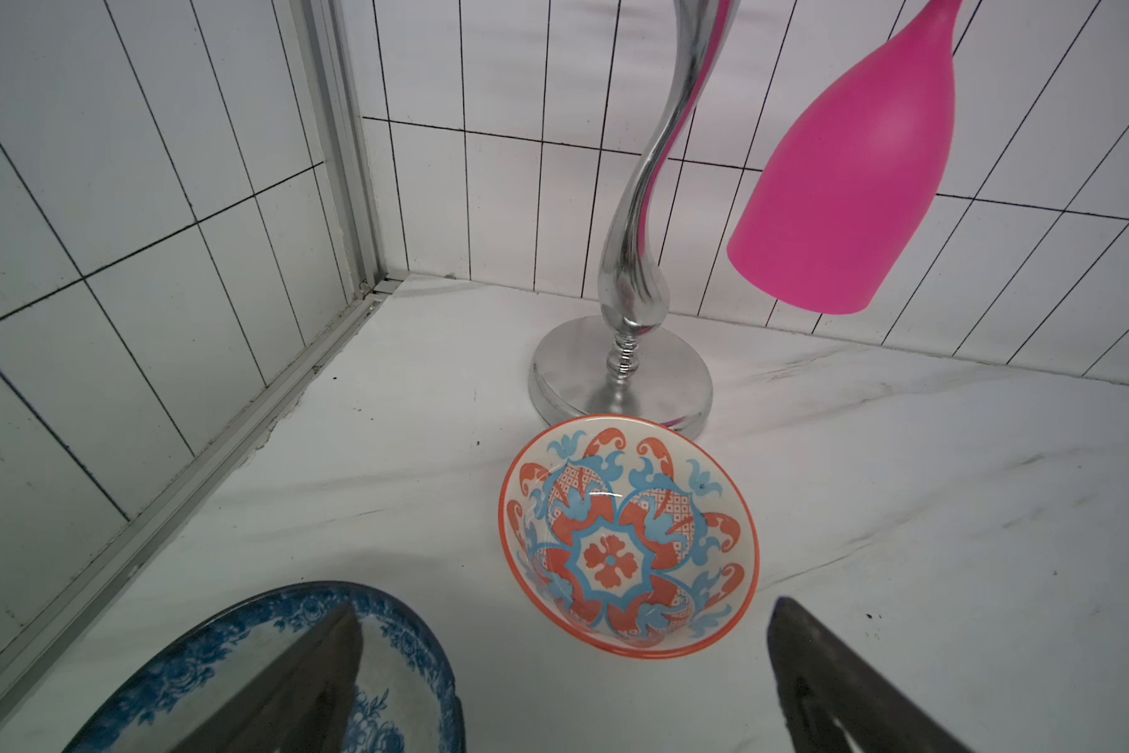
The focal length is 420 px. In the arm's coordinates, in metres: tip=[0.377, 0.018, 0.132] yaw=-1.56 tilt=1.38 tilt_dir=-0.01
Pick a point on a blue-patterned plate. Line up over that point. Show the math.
Blue-patterned plate: pixel (226, 672)
Where the gripper would land: below the image
Offset right in the image ≈ -0.108 m
Offset up in the image ≈ 0.014 m
Image right, in the arm's axes = (cos(yaw), sin(yaw)) = (cos(-1.56), sin(-1.56)) = (0.011, -1.000)
Image up, in the arm's axes = (-sin(yaw), cos(yaw)) = (1.000, 0.011)
Move = offset right · image right + offset up · image up = -0.108 · (0.011, -1.000) + 0.014 · (1.000, 0.011) = (0.013, 0.108) m
New position = tip + move = (0.377, 0.018) + (0.013, 0.108) = (0.390, 0.126) m
Length of the move = √(0.013² + 0.108²) = 0.109 m
Lined up to begin with (within 0.02 m)? 0.109 ≥ 0.02, so no
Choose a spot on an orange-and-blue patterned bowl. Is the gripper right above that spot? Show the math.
Orange-and-blue patterned bowl: pixel (630, 534)
Where the gripper would land: below the image
Offset right in the image ≈ 0.057 m
Offset up in the image ≈ 0.094 m
Image right, in the arm's axes = (cos(yaw), sin(yaw)) = (cos(-1.56), sin(-1.56)) = (0.011, -1.000)
Image up, in the arm's axes = (-sin(yaw), cos(yaw)) = (1.000, 0.011)
Move = offset right · image right + offset up · image up = 0.057 · (0.011, -1.000) + 0.094 · (1.000, 0.011) = (0.095, -0.056) m
New position = tip + move = (0.377, 0.018) + (0.095, -0.056) = (0.472, -0.038) m
Length of the move = √(0.095² + (-0.056)²) = 0.110 m
Lined up (within 0.02 m)? 0.110 ≥ 0.02, so no
